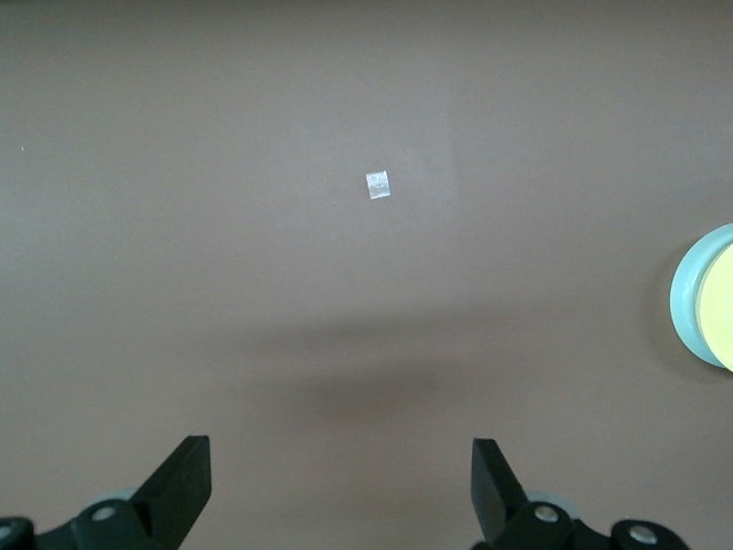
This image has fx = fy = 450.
In this picture, how far from the camera is the surface at x=111, y=64? In cm, please. Leave out the unit. 51.2
For this image, determine the depth of the surface at x=353, y=128. In cm, please. Leave out the unit. 51.6
Is distance camera to the surface at x=499, y=105 smaller than 100 centimetres? Return a boolean. true
Estimate the camera's range to the surface at x=596, y=237. In cm, please. Leave out the unit. 52.7
How far from the surface at x=55, y=155 is the surface at x=115, y=31? In cm, please. Leave out the unit. 16.1
How far is the surface at x=111, y=64 to the surface at x=499, y=105? In cm, please. Leave out the unit. 45.4
If you measured straight from the surface at x=353, y=128 to the surface at x=706, y=283 with a ruler, what would you get? In cm, please. Leave out the unit. 43.4
